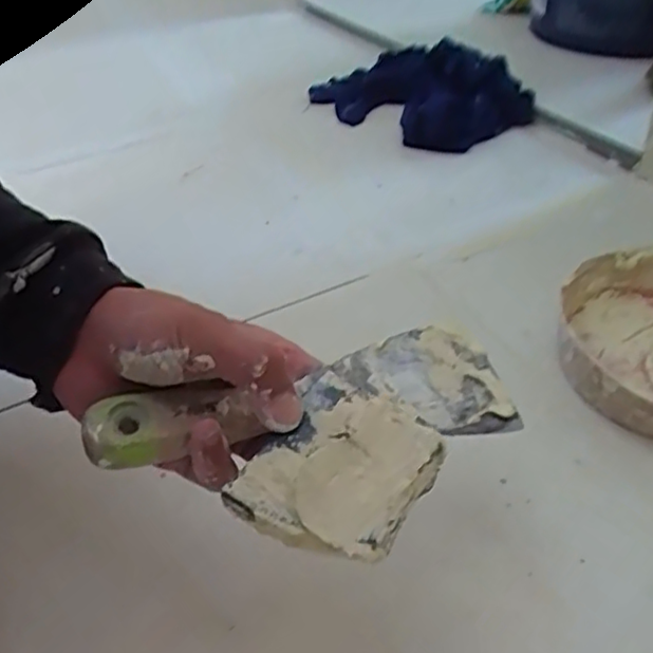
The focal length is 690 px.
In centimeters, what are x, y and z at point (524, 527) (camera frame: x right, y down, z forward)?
(12.1, 12.3, 42.2)

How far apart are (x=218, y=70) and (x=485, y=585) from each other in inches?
37.03

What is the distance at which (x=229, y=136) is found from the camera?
94.8cm

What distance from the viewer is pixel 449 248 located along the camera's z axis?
67.3 centimetres

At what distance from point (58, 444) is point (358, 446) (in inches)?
12.66

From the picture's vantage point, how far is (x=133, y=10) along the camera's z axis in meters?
1.345

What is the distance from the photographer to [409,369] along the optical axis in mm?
349

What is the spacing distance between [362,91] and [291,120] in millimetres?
103

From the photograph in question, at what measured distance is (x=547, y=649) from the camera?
36.6 cm

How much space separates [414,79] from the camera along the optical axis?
884mm

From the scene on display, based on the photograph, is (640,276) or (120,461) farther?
(640,276)

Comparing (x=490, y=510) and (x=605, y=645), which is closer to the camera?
(x=605, y=645)

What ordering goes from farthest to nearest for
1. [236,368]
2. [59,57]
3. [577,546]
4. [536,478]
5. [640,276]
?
[59,57], [640,276], [536,478], [577,546], [236,368]

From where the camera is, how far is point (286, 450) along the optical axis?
0.262 metres

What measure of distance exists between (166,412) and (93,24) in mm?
1238

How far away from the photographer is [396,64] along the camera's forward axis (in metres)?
0.955

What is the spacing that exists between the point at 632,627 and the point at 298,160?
0.606m

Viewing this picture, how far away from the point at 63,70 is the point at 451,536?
115.9 centimetres

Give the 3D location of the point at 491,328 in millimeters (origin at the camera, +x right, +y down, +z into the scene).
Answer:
(138, 1, 577)

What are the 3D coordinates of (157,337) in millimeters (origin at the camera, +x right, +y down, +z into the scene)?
(-67, 4, 276)

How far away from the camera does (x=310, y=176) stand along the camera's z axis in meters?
0.772

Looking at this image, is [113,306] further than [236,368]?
Yes

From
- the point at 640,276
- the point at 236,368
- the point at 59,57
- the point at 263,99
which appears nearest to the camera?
the point at 236,368
